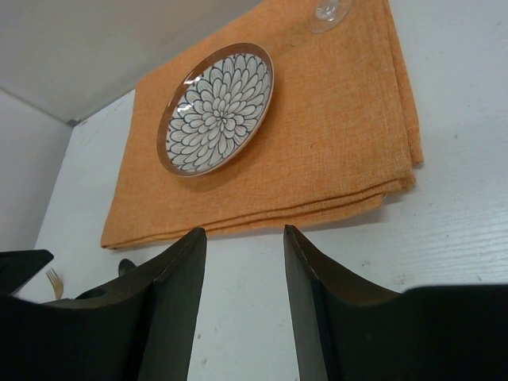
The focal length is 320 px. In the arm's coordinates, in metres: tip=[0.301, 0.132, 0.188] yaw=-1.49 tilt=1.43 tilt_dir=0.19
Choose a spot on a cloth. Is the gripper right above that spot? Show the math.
Cloth: pixel (334, 147)
Going straight down, the gripper lands at: (359, 292)
Error right in the image: about 0.004 m
Error up in the image: about 0.140 m
Image right, in the arm's axes = (cos(yaw), sin(yaw)) = (cos(-1.49), sin(-1.49)) = (0.081, -0.997)
Image up, in the arm's axes = (-sin(yaw), cos(yaw)) = (0.997, 0.081)
Move = error right * image right + error up * image up = 0.004 * (0.081, -0.997) + 0.140 * (0.997, 0.081) = (0.140, 0.007) m
Goal = tip + move = (0.301, 0.132) + (0.140, 0.007) = (0.441, 0.139) m
Distance to move = sqrt(0.140^2 + 0.007^2) = 0.140 m
Lined up (within 0.02 m)? 0.140 >= 0.02, so no
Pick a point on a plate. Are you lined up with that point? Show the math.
Plate: pixel (216, 110)
Going straight down, the gripper lands at: (359, 292)
Error right in the image: about -0.155 m
Error up in the image: about 0.271 m
Image right, in the arm's axes = (cos(yaw), sin(yaw)) = (cos(-1.49), sin(-1.49)) = (0.081, -0.997)
Image up, in the arm's axes = (-sin(yaw), cos(yaw)) = (0.997, 0.081)
Move = error right * image right + error up * image up = -0.155 * (0.081, -0.997) + 0.271 * (0.997, 0.081) = (0.258, 0.176) m
Goal = tip + move = (0.301, 0.132) + (0.258, 0.176) = (0.559, 0.308) m
Distance to move = sqrt(0.258^2 + 0.176^2) = 0.312 m
Lined up (within 0.02 m)? 0.312 >= 0.02, so no
